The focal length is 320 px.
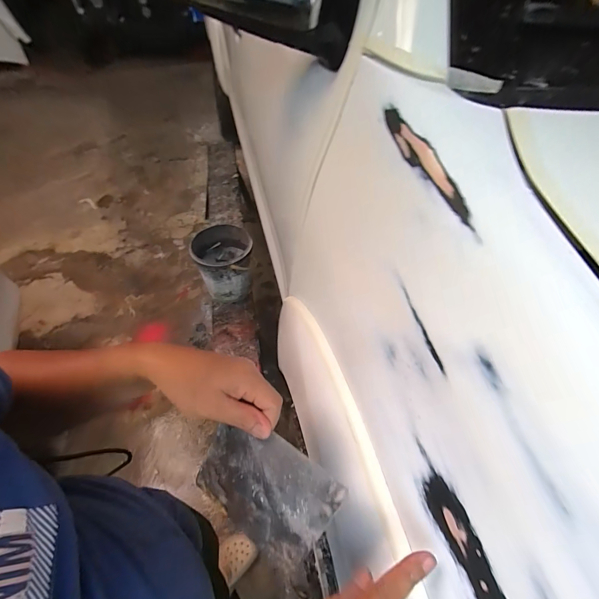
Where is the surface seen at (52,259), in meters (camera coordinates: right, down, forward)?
(-1.620, -0.264, 2.078)

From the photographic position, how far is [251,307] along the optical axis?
1.326m

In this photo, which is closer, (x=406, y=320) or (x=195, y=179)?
(x=406, y=320)

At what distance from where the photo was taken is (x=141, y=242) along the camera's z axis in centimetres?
223.1

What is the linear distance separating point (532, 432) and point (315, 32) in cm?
51.9

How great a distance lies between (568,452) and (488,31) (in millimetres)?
419

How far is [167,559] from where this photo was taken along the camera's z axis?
31.6 cm

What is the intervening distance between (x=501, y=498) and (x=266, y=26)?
0.608 m

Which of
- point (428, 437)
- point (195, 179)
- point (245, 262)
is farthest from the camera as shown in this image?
point (195, 179)

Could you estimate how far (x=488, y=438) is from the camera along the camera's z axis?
0.233 metres

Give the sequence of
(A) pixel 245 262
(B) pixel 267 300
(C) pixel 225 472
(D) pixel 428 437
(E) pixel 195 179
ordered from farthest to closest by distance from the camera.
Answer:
(E) pixel 195 179 > (B) pixel 267 300 > (A) pixel 245 262 > (C) pixel 225 472 > (D) pixel 428 437

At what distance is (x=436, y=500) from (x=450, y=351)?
5.13 inches

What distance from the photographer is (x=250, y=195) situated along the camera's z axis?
2.514 m

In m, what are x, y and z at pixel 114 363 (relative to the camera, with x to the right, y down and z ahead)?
(-0.186, 0.065, 0.319)

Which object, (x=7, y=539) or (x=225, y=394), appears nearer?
(x=7, y=539)

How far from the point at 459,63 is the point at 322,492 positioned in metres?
0.442

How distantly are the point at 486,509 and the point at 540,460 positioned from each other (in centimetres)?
6.0

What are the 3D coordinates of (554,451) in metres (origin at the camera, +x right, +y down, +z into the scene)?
(0.164, 0.098, 0.204)

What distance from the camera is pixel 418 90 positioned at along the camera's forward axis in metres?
0.317

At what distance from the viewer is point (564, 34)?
0.323 meters

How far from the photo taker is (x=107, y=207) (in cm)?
237.9

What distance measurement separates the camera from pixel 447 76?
322 mm
